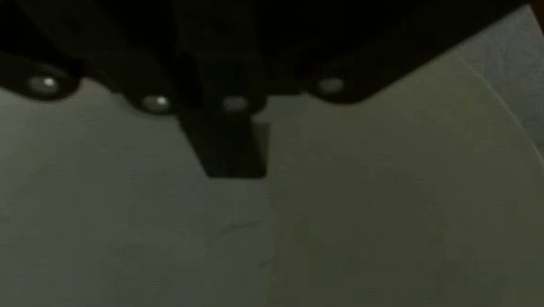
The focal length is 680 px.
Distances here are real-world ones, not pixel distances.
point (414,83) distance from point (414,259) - 2 in.
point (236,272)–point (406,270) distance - 2 in.
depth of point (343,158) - 8 in.
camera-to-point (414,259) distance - 8 in.
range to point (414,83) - 8 in.
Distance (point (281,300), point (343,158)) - 2 in.
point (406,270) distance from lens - 8 in.
